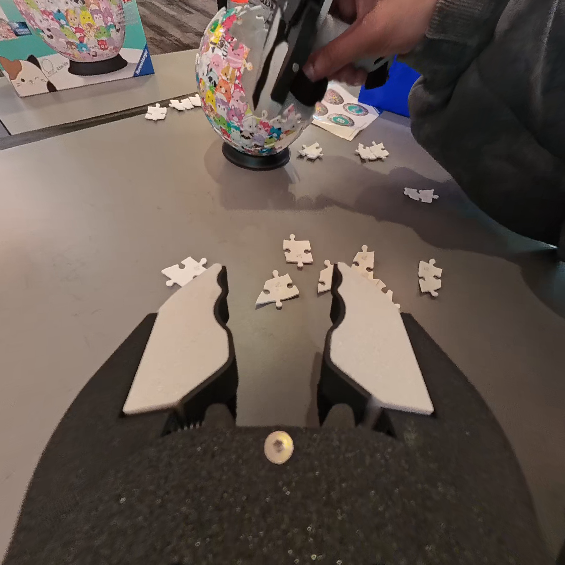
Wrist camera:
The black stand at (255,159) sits 298 mm from the camera.
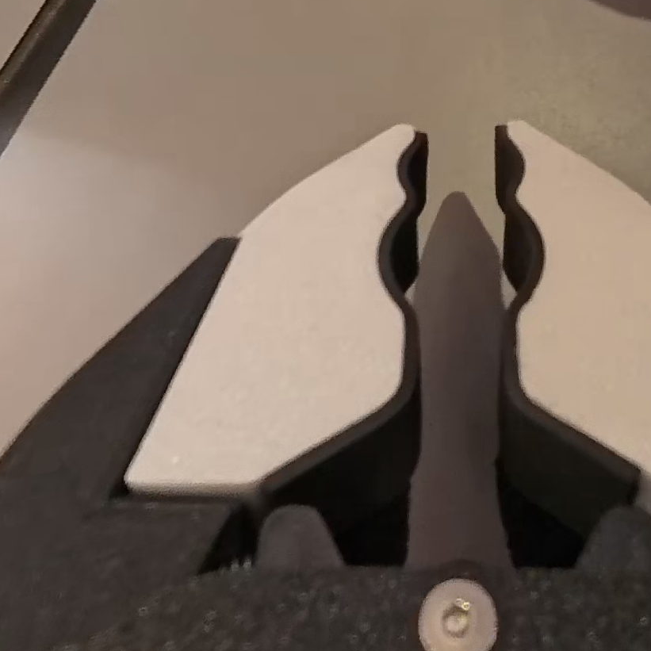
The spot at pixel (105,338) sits 199 mm from the camera.
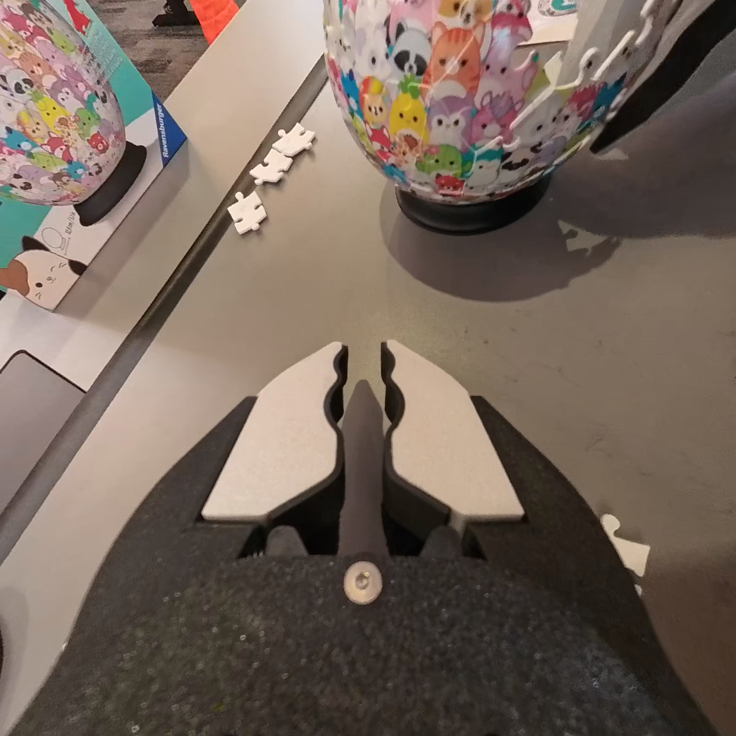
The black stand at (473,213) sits 173 mm from the camera.
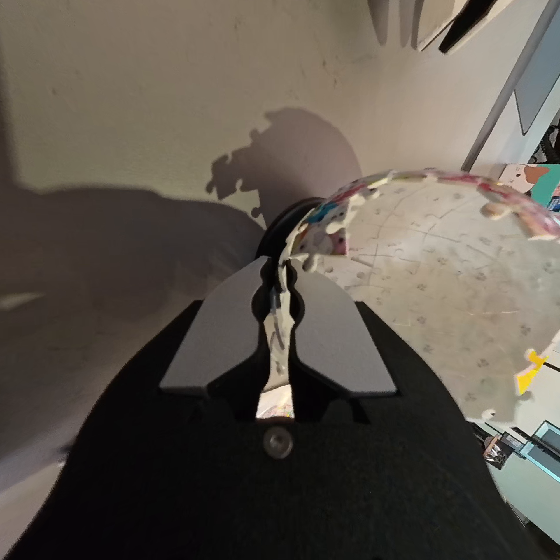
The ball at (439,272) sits 154 mm from the camera.
